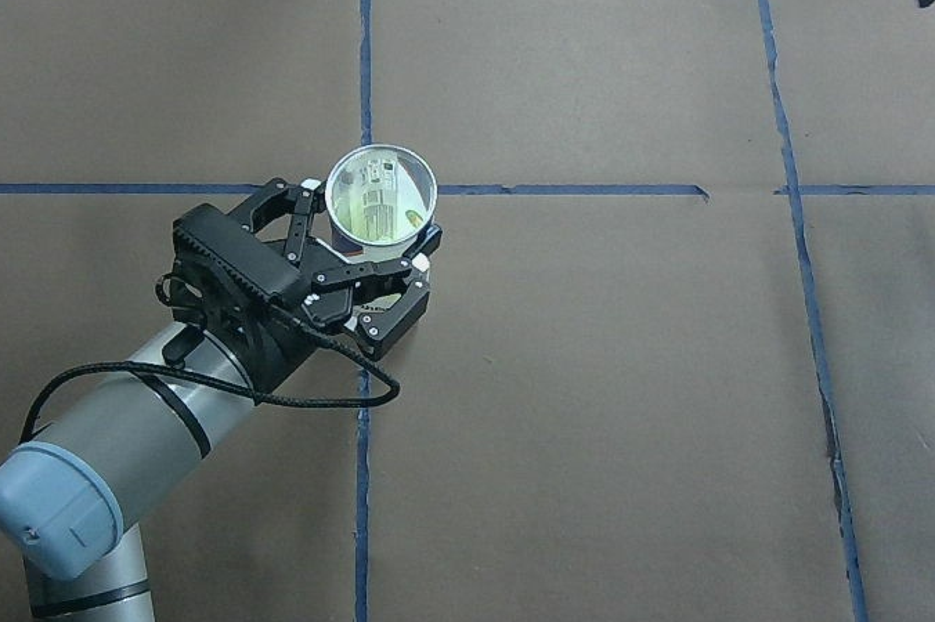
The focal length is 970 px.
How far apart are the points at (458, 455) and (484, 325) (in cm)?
12.0
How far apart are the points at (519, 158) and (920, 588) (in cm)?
49.2
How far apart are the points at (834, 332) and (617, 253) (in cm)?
20.0
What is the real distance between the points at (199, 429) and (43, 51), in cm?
54.8
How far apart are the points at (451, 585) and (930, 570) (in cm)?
38.9
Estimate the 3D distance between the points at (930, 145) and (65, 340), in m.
0.82
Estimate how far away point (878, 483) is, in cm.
80.1
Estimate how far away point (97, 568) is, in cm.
60.8
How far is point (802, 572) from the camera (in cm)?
77.9
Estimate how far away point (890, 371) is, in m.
0.84
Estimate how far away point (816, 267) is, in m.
0.87
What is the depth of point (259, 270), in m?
0.53
